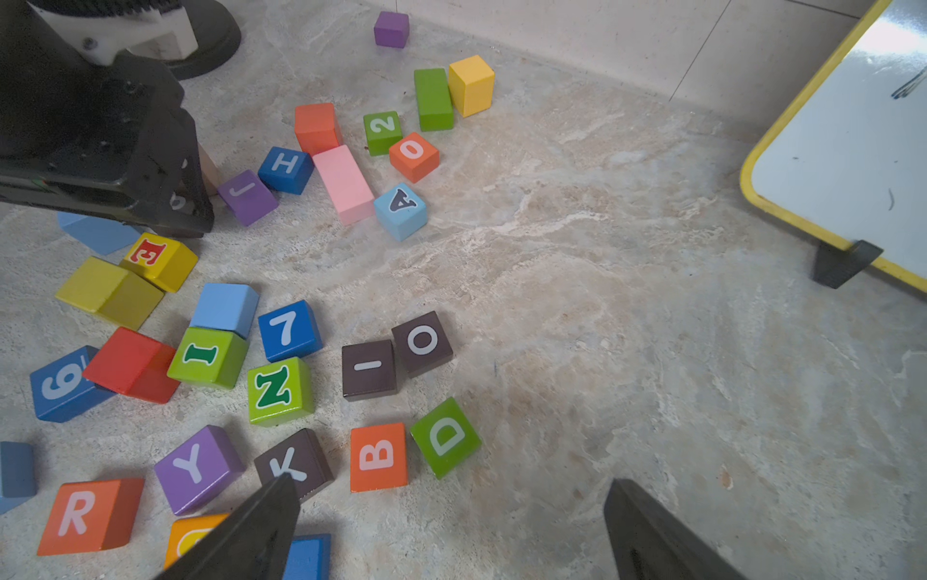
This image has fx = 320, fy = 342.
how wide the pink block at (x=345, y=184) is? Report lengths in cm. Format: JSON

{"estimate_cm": 2.9}

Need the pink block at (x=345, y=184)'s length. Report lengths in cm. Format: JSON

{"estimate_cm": 6.5}

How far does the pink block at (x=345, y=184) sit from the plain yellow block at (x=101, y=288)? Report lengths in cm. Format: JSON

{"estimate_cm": 16.2}

